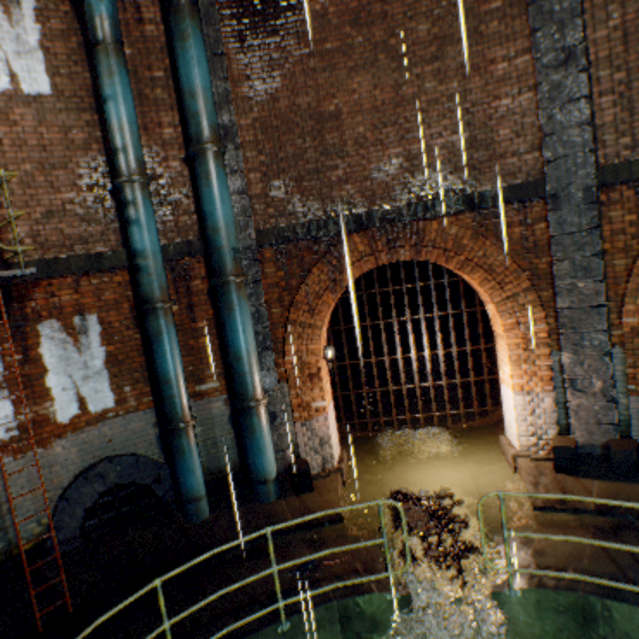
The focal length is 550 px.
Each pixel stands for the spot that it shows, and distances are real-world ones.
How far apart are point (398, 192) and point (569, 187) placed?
2622 mm

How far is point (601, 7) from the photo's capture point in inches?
337

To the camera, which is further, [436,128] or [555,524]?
[436,128]

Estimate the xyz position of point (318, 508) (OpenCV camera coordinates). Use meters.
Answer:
(-0.05, 3.22, 9.27)

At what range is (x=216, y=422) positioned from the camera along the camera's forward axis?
31.9ft

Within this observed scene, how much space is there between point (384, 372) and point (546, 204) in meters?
12.2

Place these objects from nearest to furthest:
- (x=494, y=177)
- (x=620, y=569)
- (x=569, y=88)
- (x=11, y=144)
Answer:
(x=620, y=569) → (x=11, y=144) → (x=569, y=88) → (x=494, y=177)

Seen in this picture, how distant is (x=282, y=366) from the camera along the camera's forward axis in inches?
396

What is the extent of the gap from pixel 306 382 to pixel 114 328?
3500mm

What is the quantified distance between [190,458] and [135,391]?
1.47m

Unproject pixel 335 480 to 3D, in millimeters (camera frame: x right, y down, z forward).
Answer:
(258, 2933, 9933)

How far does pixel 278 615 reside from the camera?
672 centimetres

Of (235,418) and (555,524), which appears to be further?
(235,418)

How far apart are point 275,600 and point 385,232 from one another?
20.1 ft

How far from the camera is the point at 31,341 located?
801 centimetres

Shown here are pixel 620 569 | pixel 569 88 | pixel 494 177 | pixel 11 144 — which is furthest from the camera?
pixel 494 177

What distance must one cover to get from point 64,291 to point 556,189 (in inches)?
308

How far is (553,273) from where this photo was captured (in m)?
9.22

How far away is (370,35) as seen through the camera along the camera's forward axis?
9.62 m

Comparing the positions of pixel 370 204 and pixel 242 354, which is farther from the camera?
pixel 370 204

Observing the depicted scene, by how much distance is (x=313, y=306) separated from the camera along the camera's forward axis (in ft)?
32.7

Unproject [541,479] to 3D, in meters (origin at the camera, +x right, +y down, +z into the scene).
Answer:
(3.54, 2.61, 9.22)

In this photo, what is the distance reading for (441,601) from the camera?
292 inches
